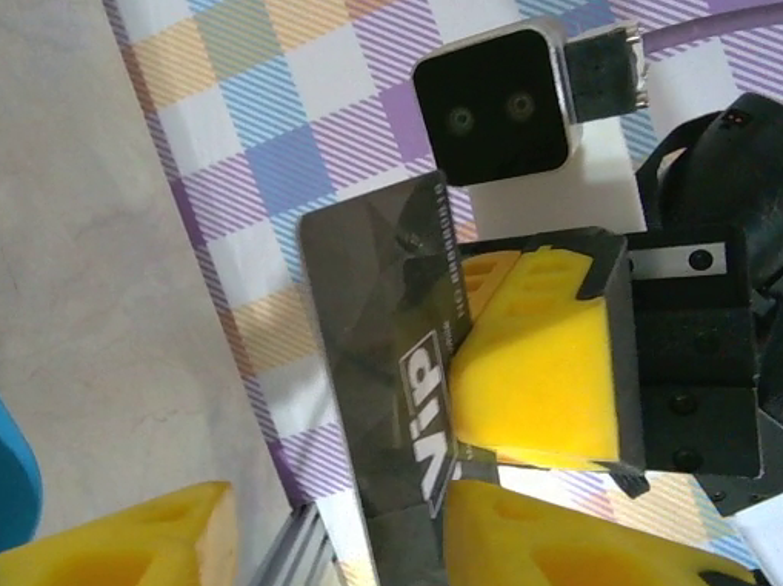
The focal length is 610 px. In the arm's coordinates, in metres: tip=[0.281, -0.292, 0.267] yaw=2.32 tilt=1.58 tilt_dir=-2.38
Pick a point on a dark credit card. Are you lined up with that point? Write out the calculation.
Dark credit card: at (379, 251)
Going straight down, the gripper lands at: (339, 513)
Offset right in the picture ≈ -0.031 m, ignoring height (the point only appears right of the landing spot because of the viewpoint)
Offset up in the picture ≈ 0.018 m
Picture right, in the arm's axes = (cos(yaw), sin(yaw)) = (cos(2.32), sin(2.32)) = (-0.681, 0.732)
Picture up, in the arm's axes = (-sin(yaw), cos(yaw)) = (-0.732, -0.681)
Move = offset right × picture right + offset up × picture up = -0.031 × (-0.681, 0.732) + 0.018 × (-0.732, -0.681) = (0.008, -0.035) m
New position = tip + move = (0.281, -0.292) + (0.008, -0.035) = (0.289, -0.327) m
Length of the move = √(0.008² + (-0.035)²) = 0.036 m
Lined up (within 0.02 m)? 0.036 ≥ 0.02, so no
